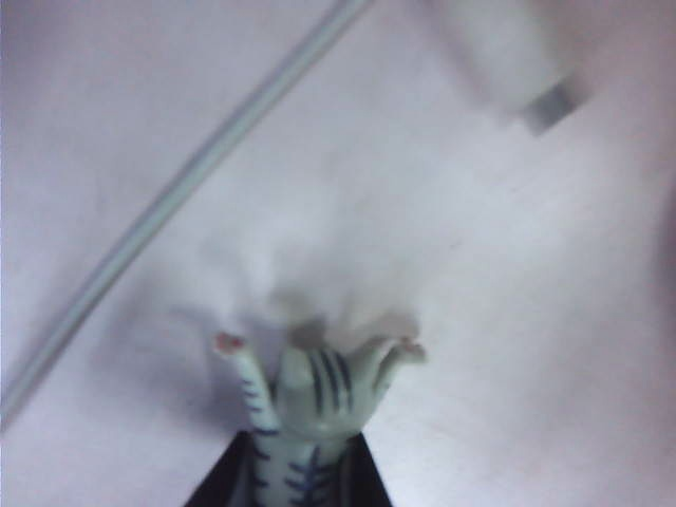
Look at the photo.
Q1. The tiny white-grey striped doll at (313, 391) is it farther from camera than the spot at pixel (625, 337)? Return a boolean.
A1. false

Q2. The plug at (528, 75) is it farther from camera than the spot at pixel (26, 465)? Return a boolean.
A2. false

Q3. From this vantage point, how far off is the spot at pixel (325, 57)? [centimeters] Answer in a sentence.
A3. The range from the camera to the spot at pixel (325, 57) is 8.8 cm.

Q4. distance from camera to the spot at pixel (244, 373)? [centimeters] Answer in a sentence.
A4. The spot at pixel (244, 373) appears at a camera distance of 9.2 cm.

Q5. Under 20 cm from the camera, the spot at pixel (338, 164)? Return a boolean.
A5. true

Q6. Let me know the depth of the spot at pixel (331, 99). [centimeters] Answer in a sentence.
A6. The distance between the lens and the spot at pixel (331, 99) is 9.0 cm.

